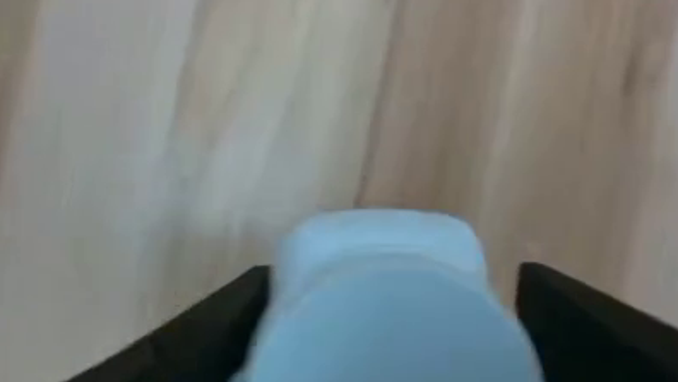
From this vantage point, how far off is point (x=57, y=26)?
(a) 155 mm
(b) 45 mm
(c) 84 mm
a

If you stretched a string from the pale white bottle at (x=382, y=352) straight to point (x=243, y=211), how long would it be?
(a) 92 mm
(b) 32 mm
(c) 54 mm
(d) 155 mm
a

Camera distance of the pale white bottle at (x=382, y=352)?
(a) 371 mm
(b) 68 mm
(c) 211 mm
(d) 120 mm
b

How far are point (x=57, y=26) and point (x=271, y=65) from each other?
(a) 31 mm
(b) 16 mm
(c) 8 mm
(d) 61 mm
d

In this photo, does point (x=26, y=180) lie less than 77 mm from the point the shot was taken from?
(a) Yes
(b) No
b

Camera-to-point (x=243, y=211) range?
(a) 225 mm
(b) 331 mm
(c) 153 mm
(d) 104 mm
c

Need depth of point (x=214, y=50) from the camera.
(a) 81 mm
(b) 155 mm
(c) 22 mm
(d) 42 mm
b

